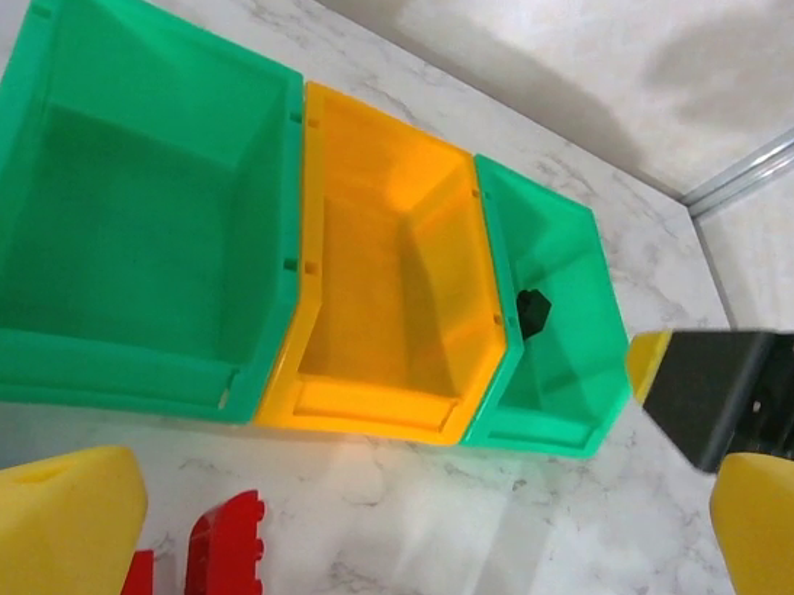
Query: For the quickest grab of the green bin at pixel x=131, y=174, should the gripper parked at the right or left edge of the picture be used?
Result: left
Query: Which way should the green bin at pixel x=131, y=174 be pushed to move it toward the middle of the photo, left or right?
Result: right
